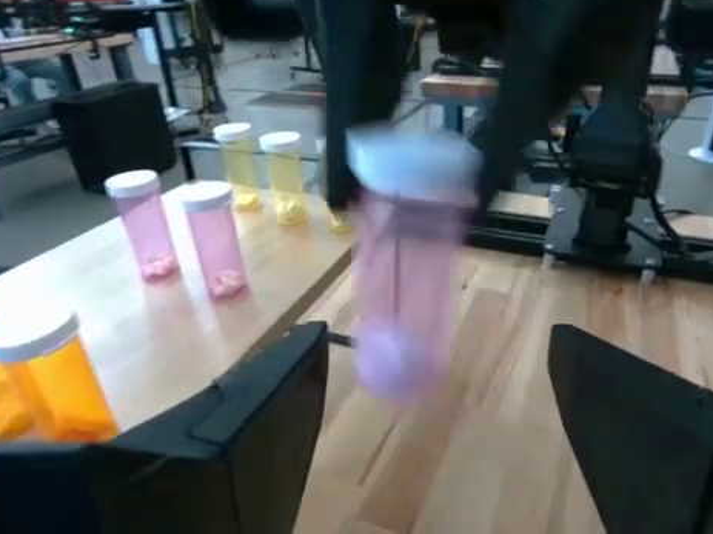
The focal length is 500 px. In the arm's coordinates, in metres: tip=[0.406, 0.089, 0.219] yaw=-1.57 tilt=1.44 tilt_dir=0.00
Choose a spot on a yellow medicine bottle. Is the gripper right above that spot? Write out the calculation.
Yellow medicine bottle: at (28, 340)
Spot straight below the gripper: below the picture
Error right in the picture ≈ -0.129 m
Error up in the picture ≈ 0.037 m
Picture right, in the arm's axes = (cos(yaw), sin(yaw)) = (cos(-1.57), sin(-1.57)) = (0.001, -1.000)
Picture up, in the arm's axes = (-sin(yaw), cos(yaw)) = (1.000, 0.001)
Move = error right × picture right + error up × picture up = -0.129 × (0.001, -1.000) + 0.037 × (1.000, 0.001) = (0.037, 0.129) m
New position = tip + move = (0.406, 0.089) + (0.037, 0.129) = (0.443, 0.218) m
Distance to move = √(0.037² + 0.129²) = 0.134 m
Lined up (within 0.02 m)? 0.134 ≥ 0.02, so no
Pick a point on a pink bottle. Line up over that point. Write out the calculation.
Pink bottle: at (131, 186)
Spot straight below the gripper: below the picture
Error right in the picture ≈ -0.162 m
Error up in the picture ≈ 0.174 m
Picture right, in the arm's axes = (cos(yaw), sin(yaw)) = (cos(-1.57), sin(-1.57)) = (0.001, -1.000)
Picture up, in the arm's axes = (-sin(yaw), cos(yaw)) = (1.000, 0.001)
Move = error right × picture right + error up × picture up = -0.162 × (0.001, -1.000) + 0.174 × (1.000, 0.001) = (0.174, 0.162) m
New position = tip + move = (0.406, 0.089) + (0.174, 0.162) = (0.580, 0.251) m
Distance to move = √(0.174² + 0.162²) = 0.238 m
Lined up already (within 0.02 m)? 0.238 ≥ 0.02, so no
